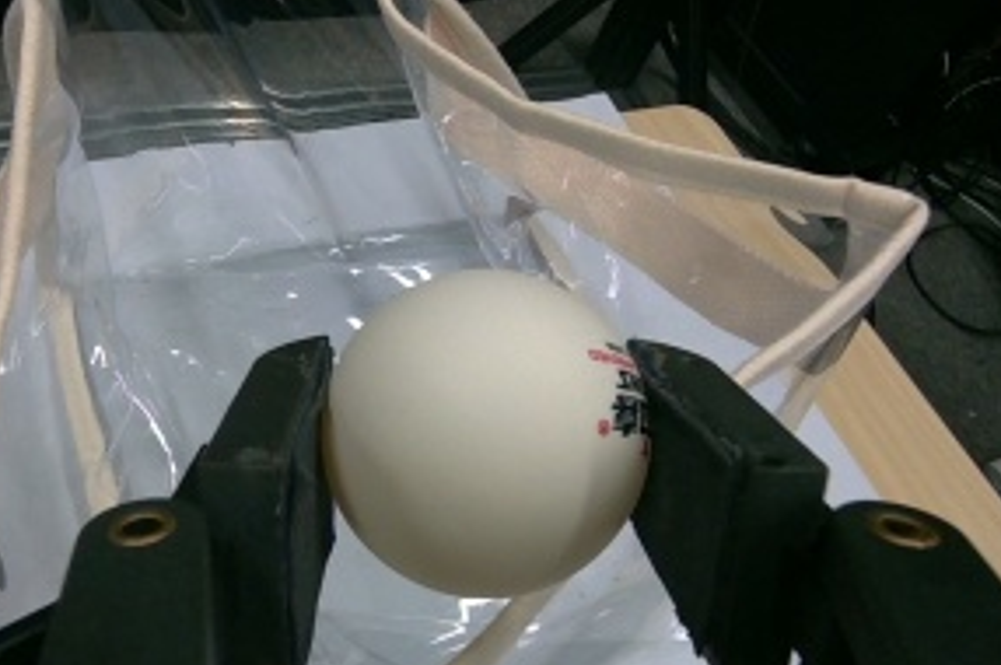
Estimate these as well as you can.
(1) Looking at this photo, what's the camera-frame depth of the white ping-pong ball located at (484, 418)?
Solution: about 8.4 centimetres
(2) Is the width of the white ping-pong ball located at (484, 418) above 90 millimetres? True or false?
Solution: false
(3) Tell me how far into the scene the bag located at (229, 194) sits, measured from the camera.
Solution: about 37.6 centimetres
